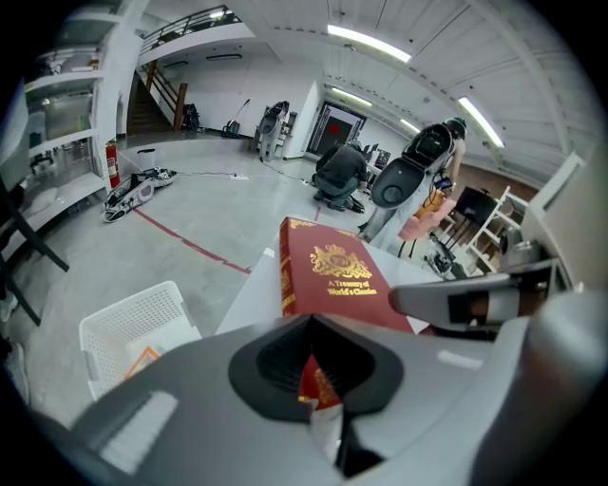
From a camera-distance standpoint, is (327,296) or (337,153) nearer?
(327,296)

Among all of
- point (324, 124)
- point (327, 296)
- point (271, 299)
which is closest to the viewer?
point (327, 296)

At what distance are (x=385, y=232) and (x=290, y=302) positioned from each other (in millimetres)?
1252

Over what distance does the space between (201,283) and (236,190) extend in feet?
3.523

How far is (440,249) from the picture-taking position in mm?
2680

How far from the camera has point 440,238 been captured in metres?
3.094

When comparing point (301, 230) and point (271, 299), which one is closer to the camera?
point (271, 299)

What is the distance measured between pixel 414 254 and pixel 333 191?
1399mm

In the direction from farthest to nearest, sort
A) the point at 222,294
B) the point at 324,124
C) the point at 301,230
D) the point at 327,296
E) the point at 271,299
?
1. the point at 324,124
2. the point at 222,294
3. the point at 301,230
4. the point at 271,299
5. the point at 327,296

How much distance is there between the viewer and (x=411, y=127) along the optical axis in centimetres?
309.7

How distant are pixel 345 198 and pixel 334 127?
17.388ft

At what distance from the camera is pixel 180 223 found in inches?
29.02

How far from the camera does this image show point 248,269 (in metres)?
0.701

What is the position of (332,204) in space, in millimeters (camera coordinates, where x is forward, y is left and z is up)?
(1792, -303, 484)

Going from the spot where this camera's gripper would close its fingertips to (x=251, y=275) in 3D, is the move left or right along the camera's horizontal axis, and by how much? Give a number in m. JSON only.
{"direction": "left", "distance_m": 0.094}

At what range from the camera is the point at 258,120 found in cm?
301.4

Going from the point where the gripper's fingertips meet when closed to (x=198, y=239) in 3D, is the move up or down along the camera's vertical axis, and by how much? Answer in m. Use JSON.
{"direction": "up", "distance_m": 0.068}

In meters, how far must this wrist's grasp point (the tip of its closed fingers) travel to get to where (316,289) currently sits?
0.055

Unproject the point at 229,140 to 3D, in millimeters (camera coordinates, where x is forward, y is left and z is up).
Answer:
(2423, 1664, 2163)

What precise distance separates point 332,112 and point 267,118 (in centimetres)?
410.0

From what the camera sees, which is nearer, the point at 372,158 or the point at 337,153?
the point at 337,153

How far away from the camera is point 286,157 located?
356.0cm

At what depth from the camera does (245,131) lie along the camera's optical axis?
3202mm

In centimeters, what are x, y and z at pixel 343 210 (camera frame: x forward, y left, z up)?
(186.3, -46.9, 42.9)

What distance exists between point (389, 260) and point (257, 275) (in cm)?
36.2

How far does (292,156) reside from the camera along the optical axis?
154.51 inches

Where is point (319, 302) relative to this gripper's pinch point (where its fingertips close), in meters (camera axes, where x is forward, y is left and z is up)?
(0.043, -0.005, -0.014)
